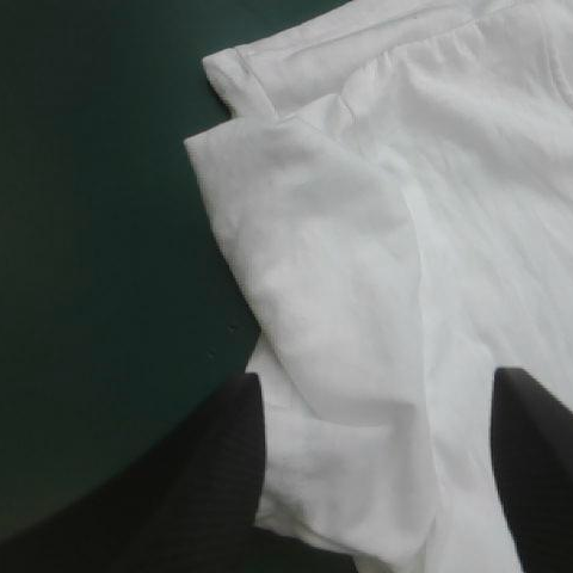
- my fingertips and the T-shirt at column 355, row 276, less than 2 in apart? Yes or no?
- No.
